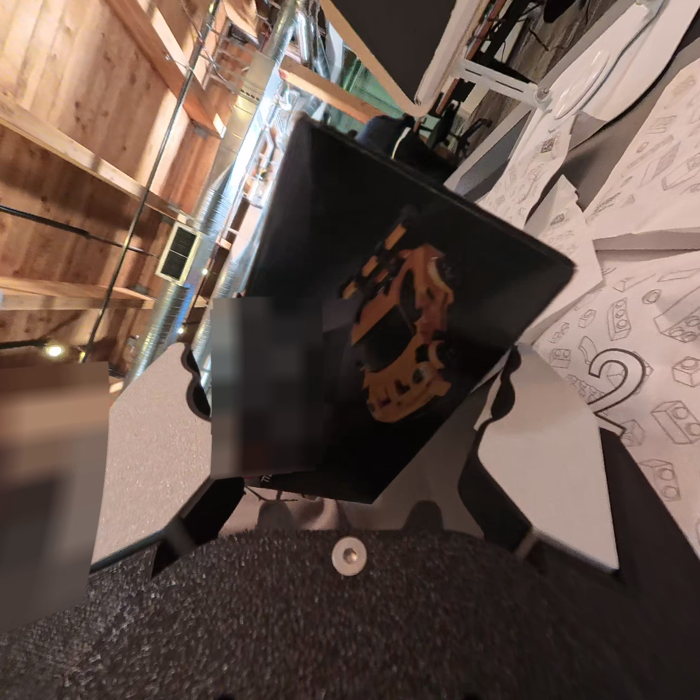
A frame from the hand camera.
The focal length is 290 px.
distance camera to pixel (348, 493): 149 millimeters
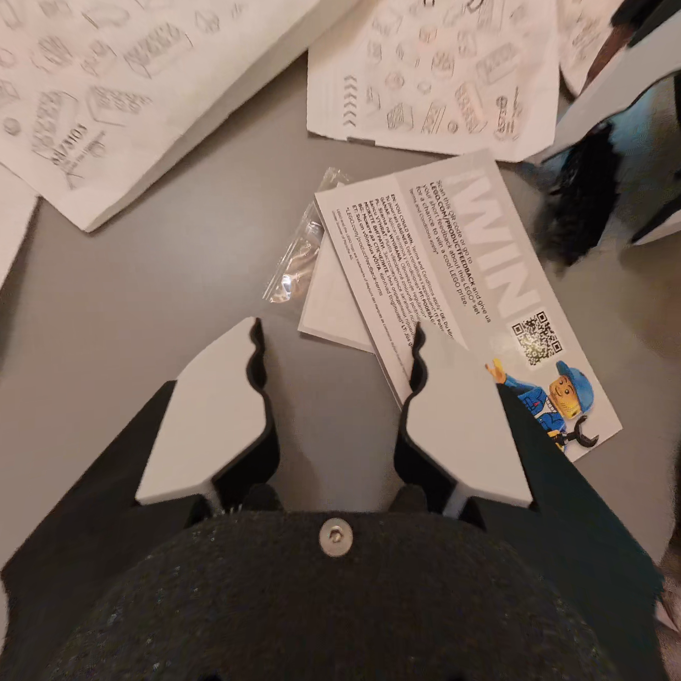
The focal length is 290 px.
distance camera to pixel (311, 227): 161 millimeters
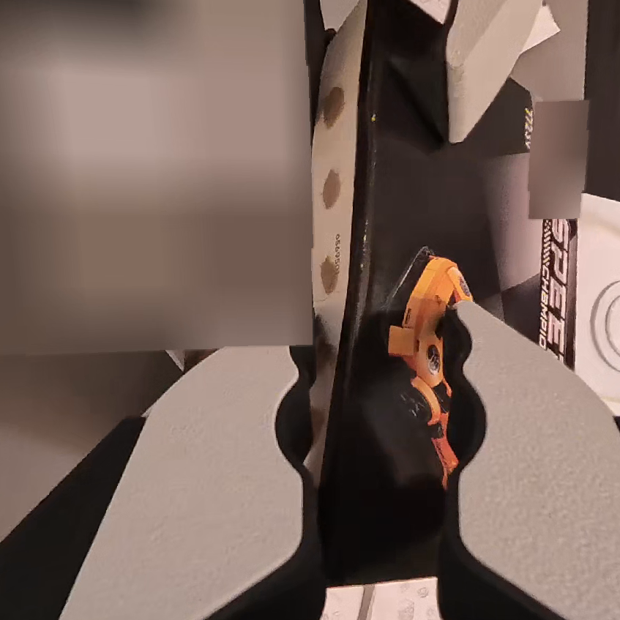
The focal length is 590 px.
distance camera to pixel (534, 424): 86 millimeters
